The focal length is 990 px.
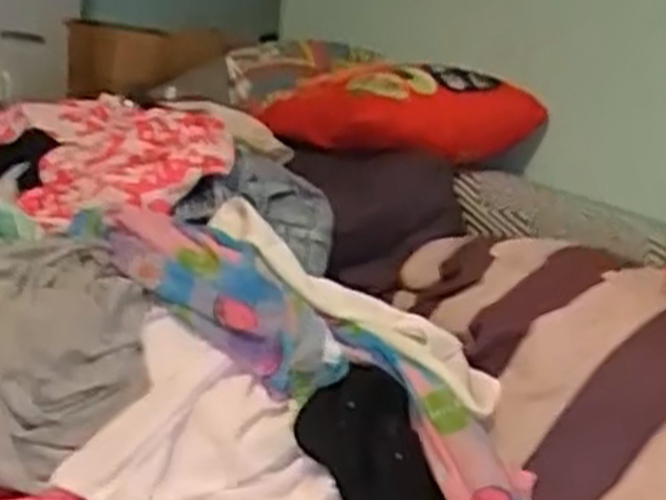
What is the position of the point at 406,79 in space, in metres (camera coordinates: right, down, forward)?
(0.102, -0.237, 1.380)

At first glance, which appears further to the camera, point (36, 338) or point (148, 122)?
point (148, 122)

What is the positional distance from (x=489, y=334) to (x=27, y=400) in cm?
43.8

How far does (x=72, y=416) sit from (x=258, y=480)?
0.166 meters

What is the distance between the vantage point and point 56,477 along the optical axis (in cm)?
84.1

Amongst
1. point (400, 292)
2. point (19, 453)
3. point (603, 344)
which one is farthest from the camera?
point (400, 292)

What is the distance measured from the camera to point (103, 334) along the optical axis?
2.913 ft

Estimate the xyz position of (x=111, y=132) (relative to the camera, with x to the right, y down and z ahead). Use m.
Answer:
(-0.275, -0.146, 1.256)

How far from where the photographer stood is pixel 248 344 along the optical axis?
0.904 m

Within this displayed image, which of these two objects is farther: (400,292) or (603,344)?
(400,292)

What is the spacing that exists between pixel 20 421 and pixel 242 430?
0.184 m

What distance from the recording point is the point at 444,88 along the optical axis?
1365 millimetres

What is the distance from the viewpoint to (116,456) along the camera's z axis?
0.843m

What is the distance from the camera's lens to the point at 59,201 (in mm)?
1217

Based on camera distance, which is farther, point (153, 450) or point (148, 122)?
point (148, 122)

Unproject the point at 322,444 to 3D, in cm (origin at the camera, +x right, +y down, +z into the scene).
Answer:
(-0.9, 17.6, 89.5)

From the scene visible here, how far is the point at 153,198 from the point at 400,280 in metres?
0.323

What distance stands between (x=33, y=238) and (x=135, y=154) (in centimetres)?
34.7

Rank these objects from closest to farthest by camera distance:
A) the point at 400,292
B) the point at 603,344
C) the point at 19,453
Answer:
the point at 19,453 < the point at 603,344 < the point at 400,292

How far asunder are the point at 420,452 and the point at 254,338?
18.2 cm

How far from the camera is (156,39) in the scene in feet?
5.294

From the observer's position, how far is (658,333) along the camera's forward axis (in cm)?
90.5

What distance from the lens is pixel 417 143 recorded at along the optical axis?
1.424 m
